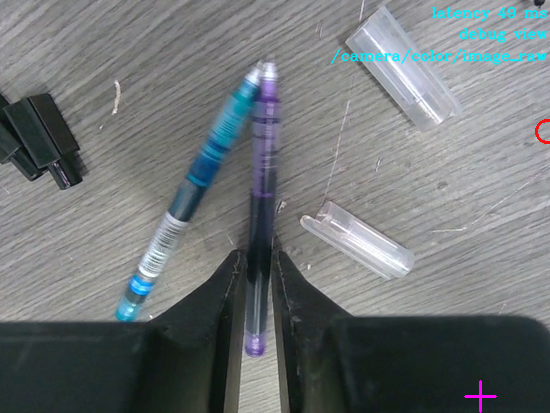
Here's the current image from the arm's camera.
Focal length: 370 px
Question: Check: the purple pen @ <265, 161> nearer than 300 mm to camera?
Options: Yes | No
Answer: Yes

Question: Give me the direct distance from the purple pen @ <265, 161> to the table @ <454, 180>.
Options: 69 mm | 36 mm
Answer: 69 mm

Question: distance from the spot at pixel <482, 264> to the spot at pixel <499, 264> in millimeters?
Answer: 7 mm

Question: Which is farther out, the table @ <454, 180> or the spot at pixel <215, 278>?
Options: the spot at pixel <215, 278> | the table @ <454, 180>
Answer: the table @ <454, 180>

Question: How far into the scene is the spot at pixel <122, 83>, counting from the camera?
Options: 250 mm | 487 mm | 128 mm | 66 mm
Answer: 128 mm

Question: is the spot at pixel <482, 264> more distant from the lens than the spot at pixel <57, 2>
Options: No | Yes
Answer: Yes

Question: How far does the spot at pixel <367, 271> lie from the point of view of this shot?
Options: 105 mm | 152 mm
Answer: 152 mm

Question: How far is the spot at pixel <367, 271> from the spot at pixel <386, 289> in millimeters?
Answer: 12 mm

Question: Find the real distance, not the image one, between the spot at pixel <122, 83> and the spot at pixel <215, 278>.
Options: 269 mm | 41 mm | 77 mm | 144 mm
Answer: 77 mm

